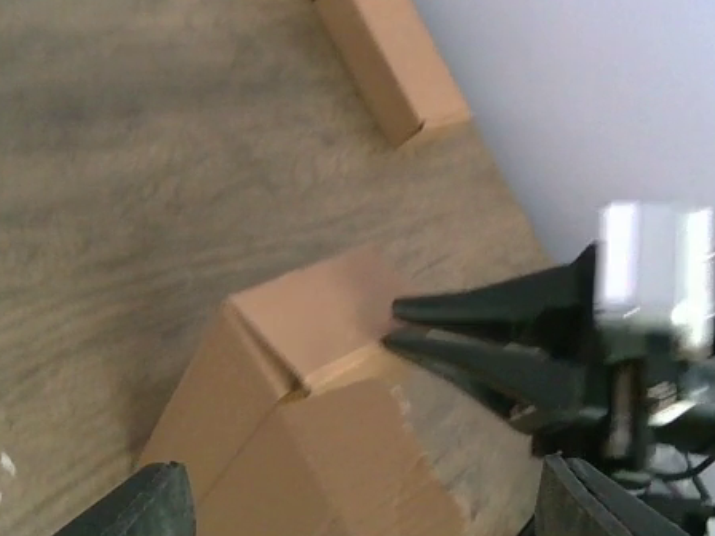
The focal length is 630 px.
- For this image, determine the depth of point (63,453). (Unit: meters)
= 0.359
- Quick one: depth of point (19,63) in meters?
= 0.434
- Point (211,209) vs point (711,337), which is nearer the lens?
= point (711,337)
